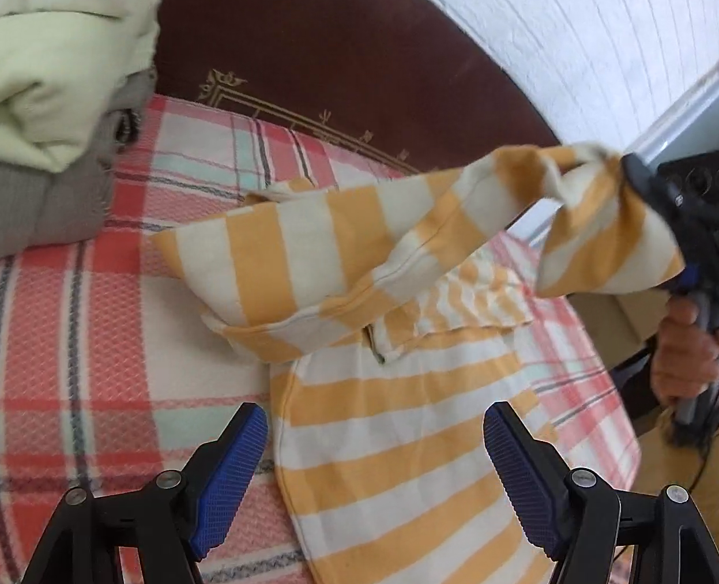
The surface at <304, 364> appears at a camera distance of twenty-one centimetres.
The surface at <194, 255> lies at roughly sixteen centimetres from the camera.
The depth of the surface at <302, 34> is thirty-one centimetres.
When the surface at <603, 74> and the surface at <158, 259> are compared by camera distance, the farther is the surface at <603, 74>.
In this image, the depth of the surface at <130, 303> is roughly seventeen centimetres.
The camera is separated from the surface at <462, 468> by twenty-three centimetres.
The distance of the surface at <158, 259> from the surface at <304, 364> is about eleven centimetres.
